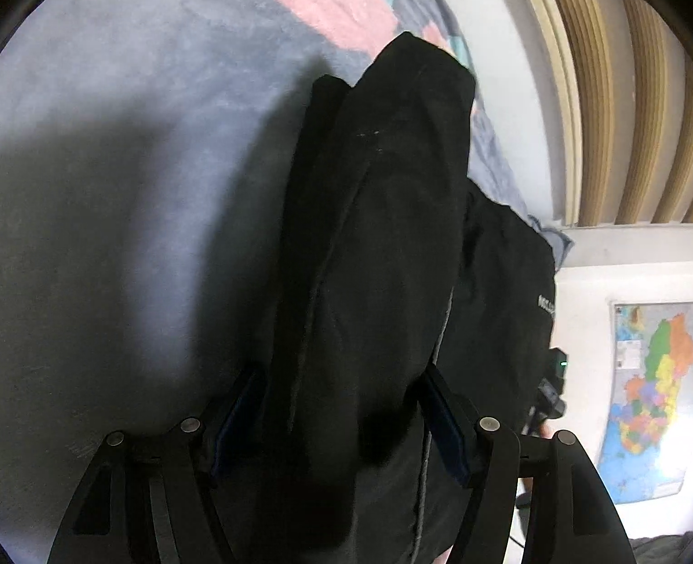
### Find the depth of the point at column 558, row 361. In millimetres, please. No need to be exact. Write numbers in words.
three hundred eighty-nine millimetres

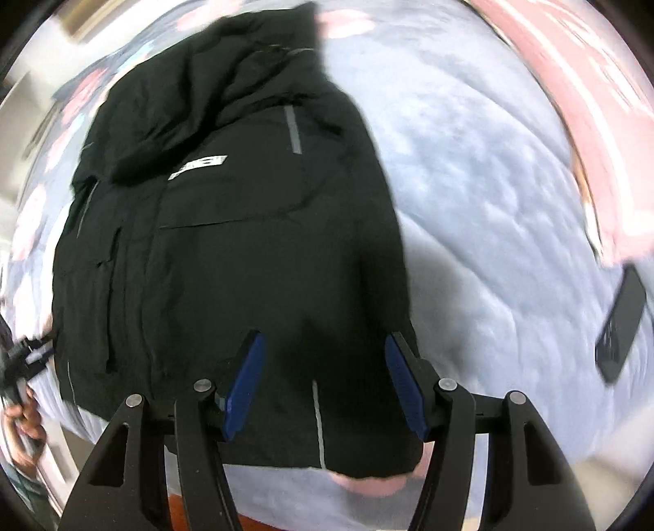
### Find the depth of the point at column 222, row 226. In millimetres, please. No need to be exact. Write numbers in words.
one hundred ninety-five millimetres

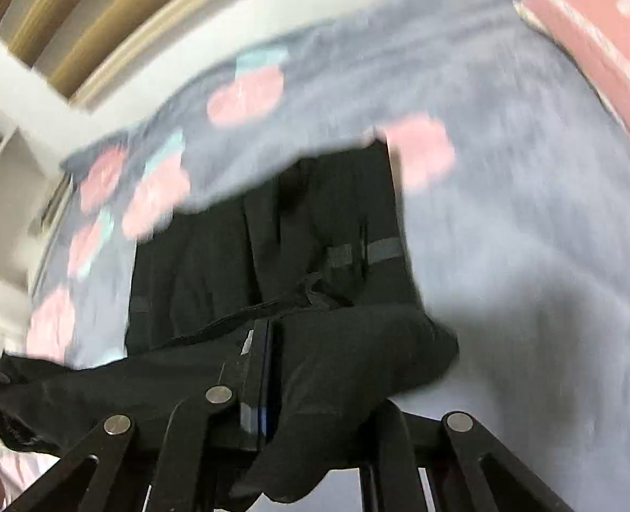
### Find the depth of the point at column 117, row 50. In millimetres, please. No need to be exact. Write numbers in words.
six hundred sixty-five millimetres

